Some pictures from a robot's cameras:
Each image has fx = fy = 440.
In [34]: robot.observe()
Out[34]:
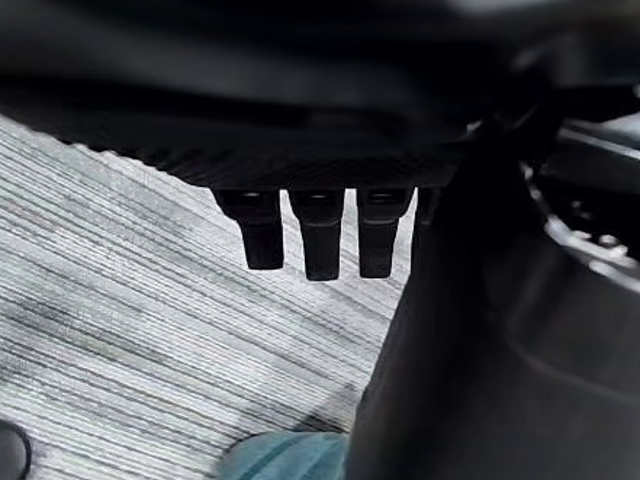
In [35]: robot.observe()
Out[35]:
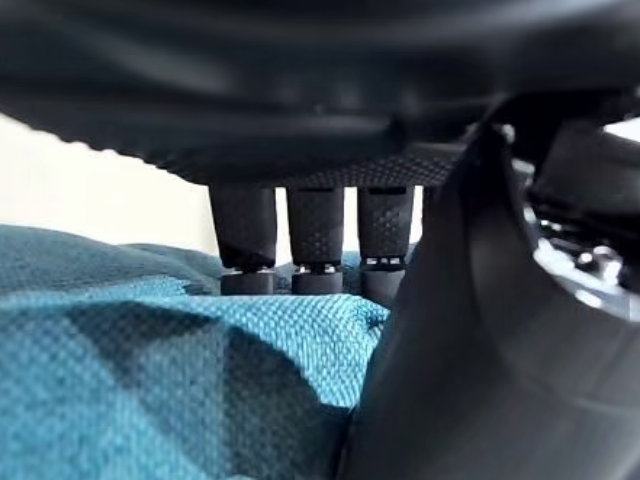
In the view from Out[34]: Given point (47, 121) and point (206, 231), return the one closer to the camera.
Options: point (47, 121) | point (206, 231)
point (47, 121)

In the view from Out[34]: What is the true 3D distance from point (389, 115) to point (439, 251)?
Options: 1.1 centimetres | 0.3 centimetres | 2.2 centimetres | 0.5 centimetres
2.2 centimetres

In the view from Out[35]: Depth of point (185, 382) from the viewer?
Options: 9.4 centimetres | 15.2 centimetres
9.4 centimetres

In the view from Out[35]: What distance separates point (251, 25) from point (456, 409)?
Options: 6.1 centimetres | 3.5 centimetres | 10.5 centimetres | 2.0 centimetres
6.1 centimetres

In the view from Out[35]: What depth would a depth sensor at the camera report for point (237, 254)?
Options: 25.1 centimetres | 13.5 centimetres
13.5 centimetres

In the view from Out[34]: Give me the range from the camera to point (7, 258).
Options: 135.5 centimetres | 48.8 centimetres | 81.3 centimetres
48.8 centimetres

